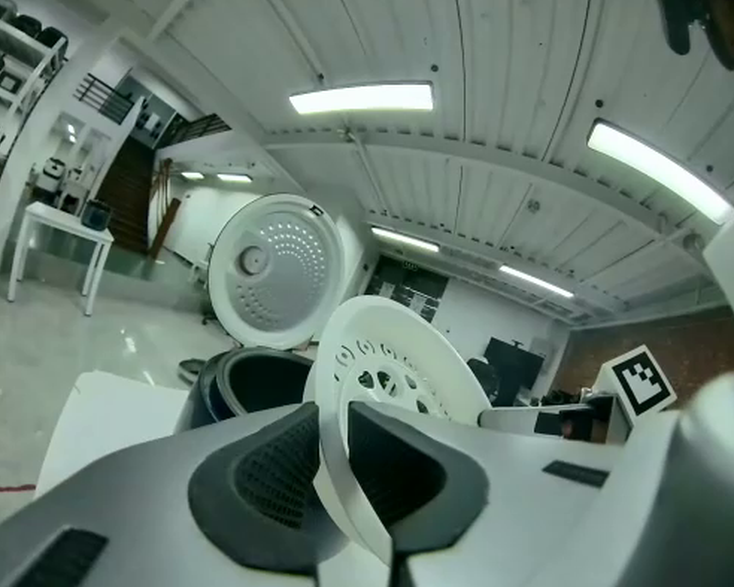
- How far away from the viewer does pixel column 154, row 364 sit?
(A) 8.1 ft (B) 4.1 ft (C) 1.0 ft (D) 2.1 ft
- B
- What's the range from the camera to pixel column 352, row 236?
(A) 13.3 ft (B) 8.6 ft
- A
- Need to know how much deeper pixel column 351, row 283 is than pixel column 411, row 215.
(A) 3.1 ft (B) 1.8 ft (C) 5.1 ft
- A
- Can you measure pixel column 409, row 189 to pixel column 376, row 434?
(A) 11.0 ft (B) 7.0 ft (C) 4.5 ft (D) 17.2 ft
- A
